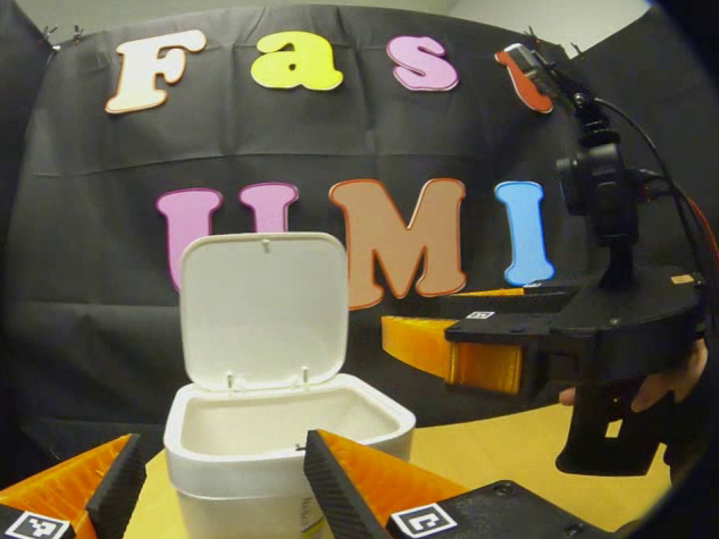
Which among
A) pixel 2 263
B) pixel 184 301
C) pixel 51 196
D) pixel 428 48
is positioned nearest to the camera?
pixel 184 301

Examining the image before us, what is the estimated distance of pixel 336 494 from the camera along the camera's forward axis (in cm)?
10.2

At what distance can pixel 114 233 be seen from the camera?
0.695 meters

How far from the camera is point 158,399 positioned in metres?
0.711

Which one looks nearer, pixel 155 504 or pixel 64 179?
pixel 155 504

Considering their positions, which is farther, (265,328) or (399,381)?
(399,381)

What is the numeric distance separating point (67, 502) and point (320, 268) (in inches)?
14.58

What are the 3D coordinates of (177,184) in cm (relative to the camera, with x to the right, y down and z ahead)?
(-40.6, -22.9, 72.8)

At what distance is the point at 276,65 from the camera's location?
804 millimetres

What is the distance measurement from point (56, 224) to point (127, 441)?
83.6 centimetres

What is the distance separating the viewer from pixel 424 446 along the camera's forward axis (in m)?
0.644

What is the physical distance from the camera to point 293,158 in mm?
783

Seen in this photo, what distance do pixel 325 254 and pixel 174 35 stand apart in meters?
0.940

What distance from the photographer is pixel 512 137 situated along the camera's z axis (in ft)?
2.876

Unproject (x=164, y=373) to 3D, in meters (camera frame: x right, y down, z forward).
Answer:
(-0.436, 0.287, 0.715)

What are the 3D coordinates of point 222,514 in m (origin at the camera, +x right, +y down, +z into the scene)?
(-0.090, 0.244, 0.228)

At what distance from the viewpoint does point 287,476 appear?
0.794 feet

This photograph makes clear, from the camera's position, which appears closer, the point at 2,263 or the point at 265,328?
the point at 265,328

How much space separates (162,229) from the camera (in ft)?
2.373

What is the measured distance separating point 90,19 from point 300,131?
1118mm

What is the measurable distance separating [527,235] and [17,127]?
53.54 inches

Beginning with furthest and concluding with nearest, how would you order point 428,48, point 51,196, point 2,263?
point 428,48, point 51,196, point 2,263

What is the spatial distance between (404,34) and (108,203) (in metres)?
1.015
